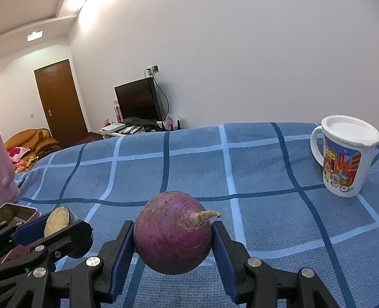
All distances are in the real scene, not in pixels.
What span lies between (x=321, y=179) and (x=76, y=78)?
15.292 ft

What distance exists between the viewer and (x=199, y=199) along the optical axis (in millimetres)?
256

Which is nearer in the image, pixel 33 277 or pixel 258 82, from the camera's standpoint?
pixel 33 277

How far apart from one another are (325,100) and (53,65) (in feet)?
15.459

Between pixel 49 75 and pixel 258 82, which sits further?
pixel 49 75

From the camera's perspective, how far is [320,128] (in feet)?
0.824

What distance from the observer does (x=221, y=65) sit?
48.58 inches

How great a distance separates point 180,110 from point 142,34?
0.927 m

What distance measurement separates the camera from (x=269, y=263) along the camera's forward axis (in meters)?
0.145

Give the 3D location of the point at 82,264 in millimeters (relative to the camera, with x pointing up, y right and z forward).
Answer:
(-48, -47, 63)

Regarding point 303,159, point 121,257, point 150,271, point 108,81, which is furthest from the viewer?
point 108,81

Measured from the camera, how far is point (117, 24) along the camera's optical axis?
5.884 feet

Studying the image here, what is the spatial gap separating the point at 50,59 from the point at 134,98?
3173 millimetres

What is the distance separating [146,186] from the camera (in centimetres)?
29.7

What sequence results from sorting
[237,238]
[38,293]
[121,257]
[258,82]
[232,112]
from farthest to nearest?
[232,112], [258,82], [237,238], [121,257], [38,293]

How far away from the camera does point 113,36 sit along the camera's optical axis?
6.424 feet

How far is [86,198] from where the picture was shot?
0.285 m

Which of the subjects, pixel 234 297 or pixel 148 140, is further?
pixel 148 140

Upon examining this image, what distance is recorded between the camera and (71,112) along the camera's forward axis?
3.644 meters

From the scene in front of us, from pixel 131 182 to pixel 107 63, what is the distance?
8.649 ft

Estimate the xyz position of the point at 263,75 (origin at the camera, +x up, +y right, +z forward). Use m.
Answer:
(0.505, 0.473, 1.059)

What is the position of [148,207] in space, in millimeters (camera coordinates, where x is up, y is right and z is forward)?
(-30, -23, 102)

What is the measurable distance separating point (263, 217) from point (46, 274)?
21.5cm
